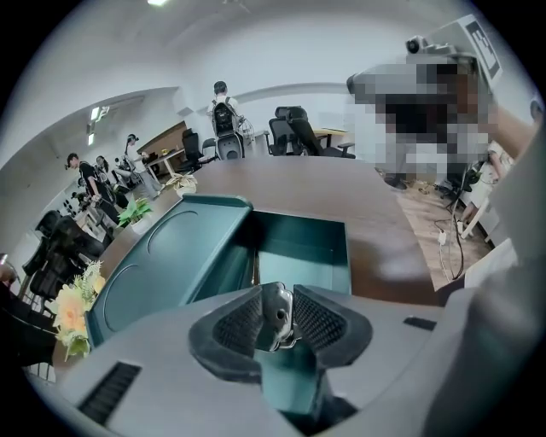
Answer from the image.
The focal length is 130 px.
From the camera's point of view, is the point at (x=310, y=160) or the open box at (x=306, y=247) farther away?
The point at (x=310, y=160).
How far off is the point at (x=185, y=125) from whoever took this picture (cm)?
Around 222.7cm.
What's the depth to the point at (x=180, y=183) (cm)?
Around 31.5cm.
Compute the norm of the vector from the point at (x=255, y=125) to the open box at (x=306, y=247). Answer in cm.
Around 270.8cm.
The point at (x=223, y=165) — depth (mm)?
Around 587mm.
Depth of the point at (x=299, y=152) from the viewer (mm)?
Around 1768mm.
